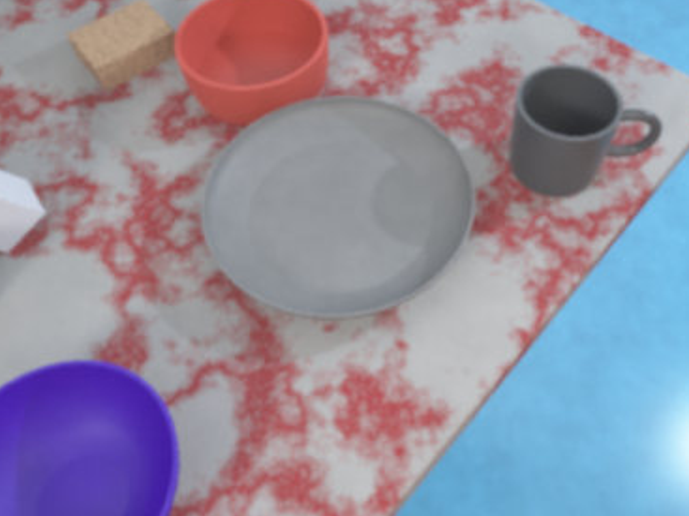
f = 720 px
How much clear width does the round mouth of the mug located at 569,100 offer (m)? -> 0.077
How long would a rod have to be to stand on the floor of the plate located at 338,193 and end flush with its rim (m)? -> 0.024
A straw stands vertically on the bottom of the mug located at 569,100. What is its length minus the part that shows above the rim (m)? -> 0.076
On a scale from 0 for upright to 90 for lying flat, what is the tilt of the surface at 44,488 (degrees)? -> 85
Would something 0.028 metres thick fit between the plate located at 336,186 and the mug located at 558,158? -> Yes
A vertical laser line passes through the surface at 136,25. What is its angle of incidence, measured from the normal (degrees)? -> 0
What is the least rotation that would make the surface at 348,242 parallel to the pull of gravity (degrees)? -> 90
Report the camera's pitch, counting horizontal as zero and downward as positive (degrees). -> 58
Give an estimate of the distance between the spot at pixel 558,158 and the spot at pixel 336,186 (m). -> 0.187
